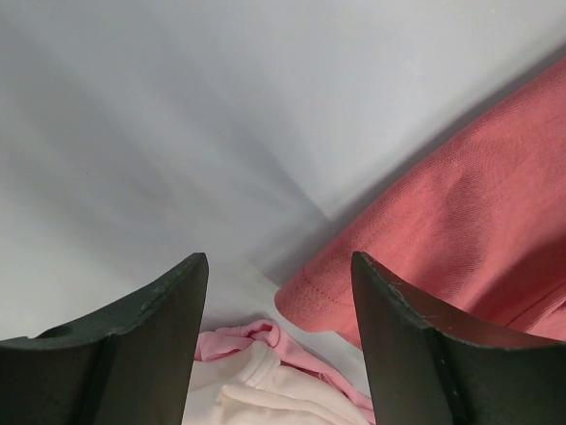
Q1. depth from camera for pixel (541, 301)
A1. 17.5 centimetres

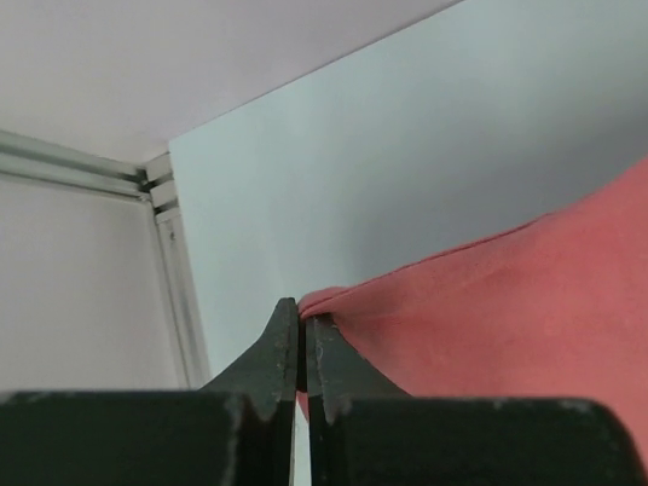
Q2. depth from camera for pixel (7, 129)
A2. 37.6 centimetres

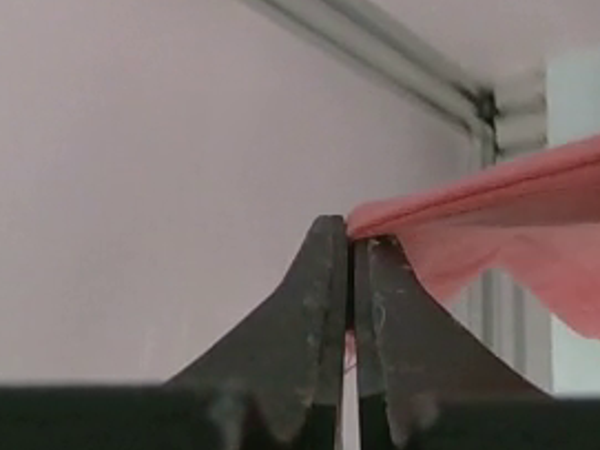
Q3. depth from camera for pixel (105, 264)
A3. 39.3 centimetres

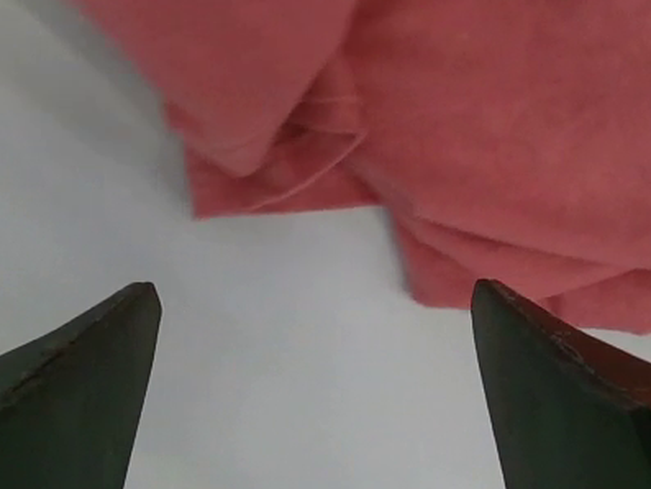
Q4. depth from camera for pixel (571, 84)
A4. 22.3 centimetres

